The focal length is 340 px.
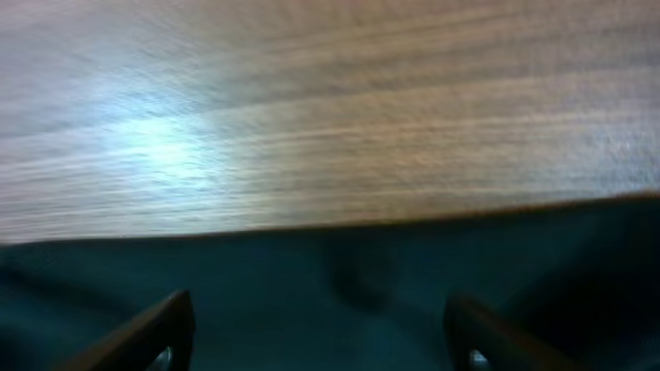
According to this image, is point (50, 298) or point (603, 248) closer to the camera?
point (603, 248)

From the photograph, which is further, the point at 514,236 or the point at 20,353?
the point at 20,353

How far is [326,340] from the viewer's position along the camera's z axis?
6.12 inches

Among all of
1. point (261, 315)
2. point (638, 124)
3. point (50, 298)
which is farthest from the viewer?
point (50, 298)

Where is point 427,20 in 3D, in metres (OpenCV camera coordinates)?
(0.038, -0.063, 0.127)

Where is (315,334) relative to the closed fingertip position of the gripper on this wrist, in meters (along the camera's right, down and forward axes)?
(-0.005, 0.035, 0.061)

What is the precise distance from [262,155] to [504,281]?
0.115 m

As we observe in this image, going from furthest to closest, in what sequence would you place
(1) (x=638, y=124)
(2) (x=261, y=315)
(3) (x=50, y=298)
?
(3) (x=50, y=298), (2) (x=261, y=315), (1) (x=638, y=124)

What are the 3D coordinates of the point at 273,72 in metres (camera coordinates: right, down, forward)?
(-0.022, -0.047, 0.141)

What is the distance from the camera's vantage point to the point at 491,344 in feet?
0.234

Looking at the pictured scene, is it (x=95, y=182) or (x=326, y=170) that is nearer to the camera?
(x=326, y=170)

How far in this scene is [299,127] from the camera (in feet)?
0.468

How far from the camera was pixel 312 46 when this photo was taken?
13.6cm

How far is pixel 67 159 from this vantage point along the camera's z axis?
16.8 centimetres

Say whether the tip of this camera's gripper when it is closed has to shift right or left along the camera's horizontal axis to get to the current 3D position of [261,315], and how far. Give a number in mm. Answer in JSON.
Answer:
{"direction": "left", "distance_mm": 31}

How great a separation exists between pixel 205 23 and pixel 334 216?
0.101m

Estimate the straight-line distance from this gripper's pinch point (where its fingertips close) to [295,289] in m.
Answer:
0.063

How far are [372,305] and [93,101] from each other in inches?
6.44

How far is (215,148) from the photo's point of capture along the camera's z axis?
152 mm

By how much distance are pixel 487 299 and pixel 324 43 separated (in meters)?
0.125

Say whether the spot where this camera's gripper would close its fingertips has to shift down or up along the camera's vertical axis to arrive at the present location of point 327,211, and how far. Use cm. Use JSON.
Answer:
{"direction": "up", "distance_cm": 2.3}

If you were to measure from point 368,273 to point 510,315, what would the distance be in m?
0.061

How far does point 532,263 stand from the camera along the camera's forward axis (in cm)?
13.2

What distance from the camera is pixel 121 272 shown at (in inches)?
6.79

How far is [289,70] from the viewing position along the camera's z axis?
0.140 m

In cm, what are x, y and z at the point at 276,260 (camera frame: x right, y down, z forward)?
(-2.3, 3.5, 15.4)

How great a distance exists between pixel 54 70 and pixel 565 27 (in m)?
0.223
